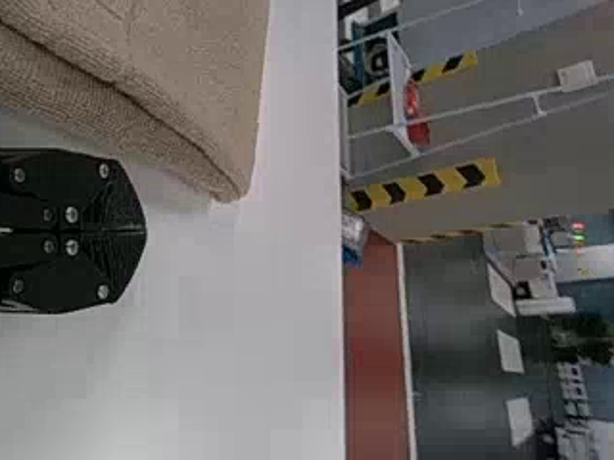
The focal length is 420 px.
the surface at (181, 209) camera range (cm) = 26.1
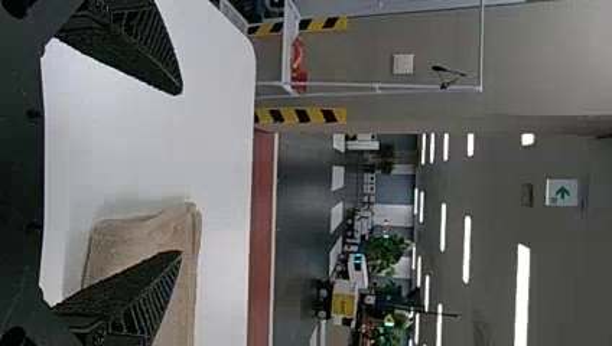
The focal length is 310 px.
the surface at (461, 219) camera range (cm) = 645.7
